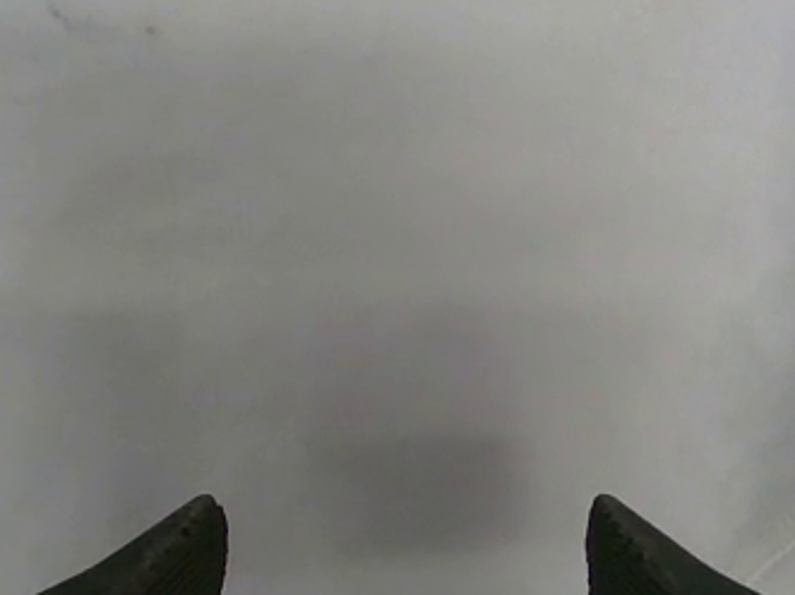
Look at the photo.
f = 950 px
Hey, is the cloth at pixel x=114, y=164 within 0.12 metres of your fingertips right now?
yes

